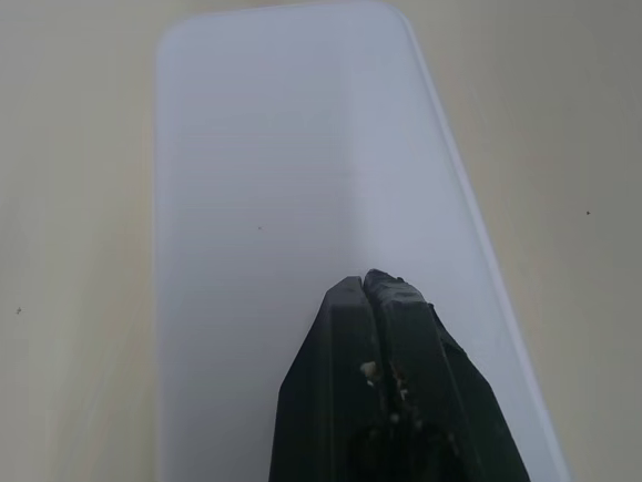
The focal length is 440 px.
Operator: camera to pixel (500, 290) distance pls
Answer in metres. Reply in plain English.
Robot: The estimated depth of pixel (500, 290) from the camera is 0.109 metres.
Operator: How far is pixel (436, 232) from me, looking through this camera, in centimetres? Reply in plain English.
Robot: In camera coordinates, pixel (436, 232) has a depth of 10.6 centimetres.
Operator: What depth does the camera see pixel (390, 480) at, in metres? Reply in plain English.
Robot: Seen from the camera, pixel (390, 480) lies at a depth of 0.059 metres.
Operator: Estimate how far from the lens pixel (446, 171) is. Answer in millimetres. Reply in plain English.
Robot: The camera sees pixel (446, 171) at a depth of 115 millimetres.
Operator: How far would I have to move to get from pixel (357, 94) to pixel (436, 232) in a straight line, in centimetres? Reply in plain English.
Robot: Pixel (357, 94) and pixel (436, 232) are 4.5 centimetres apart.
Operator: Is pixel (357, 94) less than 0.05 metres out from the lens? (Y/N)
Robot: N
